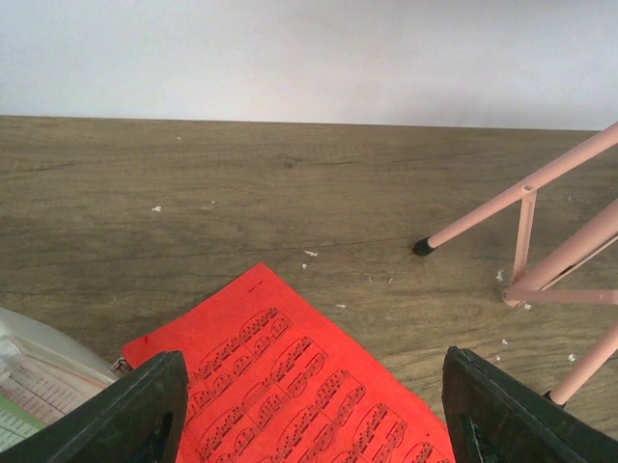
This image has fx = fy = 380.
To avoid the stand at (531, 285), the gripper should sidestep left.
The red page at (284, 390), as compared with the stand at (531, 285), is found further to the left in the image.
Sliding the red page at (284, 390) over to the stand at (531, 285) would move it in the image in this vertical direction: up.
